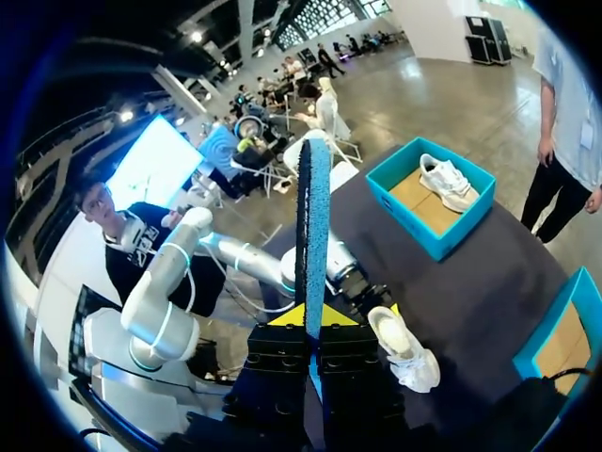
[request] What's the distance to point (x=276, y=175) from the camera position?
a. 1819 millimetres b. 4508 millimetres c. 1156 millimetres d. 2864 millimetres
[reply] d.
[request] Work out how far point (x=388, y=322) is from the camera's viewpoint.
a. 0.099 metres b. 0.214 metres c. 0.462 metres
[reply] c.
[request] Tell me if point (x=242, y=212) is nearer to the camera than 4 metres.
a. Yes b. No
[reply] a.
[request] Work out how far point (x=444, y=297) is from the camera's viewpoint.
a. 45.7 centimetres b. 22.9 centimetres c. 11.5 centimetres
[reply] a.
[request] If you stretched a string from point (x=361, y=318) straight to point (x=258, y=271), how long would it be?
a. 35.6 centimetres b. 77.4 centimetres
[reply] a.
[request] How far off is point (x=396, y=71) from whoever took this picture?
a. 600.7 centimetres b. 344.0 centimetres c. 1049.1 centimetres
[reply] b.
